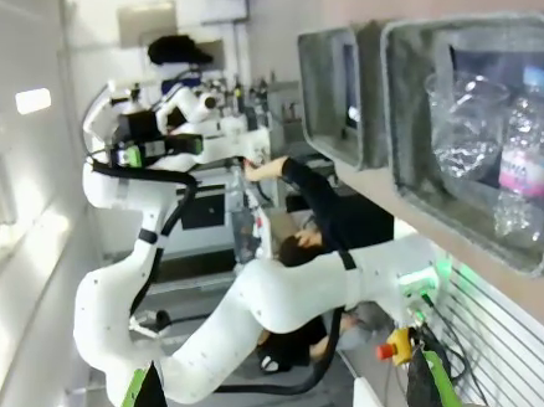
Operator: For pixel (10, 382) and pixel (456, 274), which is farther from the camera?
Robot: pixel (10, 382)
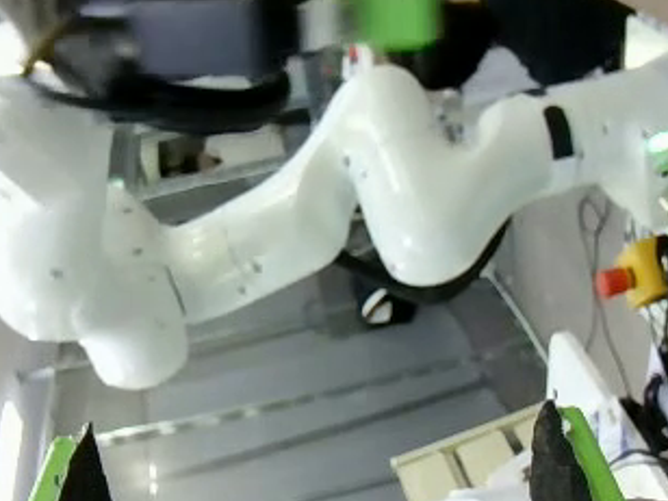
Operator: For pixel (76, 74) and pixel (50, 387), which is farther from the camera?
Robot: pixel (50, 387)
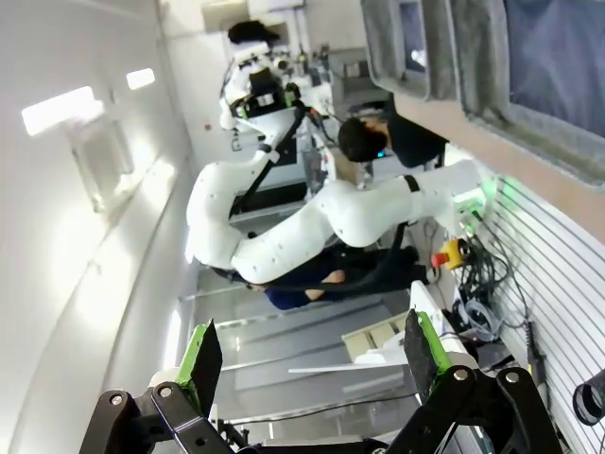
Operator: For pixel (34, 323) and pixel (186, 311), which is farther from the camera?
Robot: pixel (186, 311)
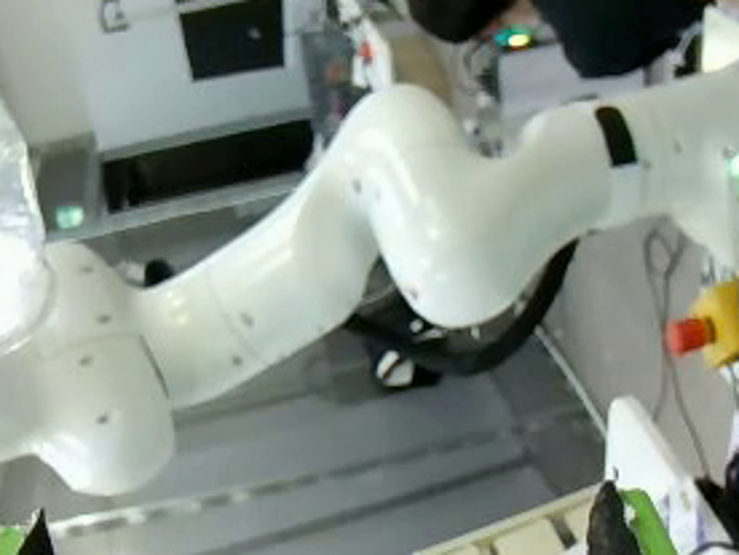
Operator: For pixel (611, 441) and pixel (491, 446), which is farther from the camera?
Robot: pixel (491, 446)
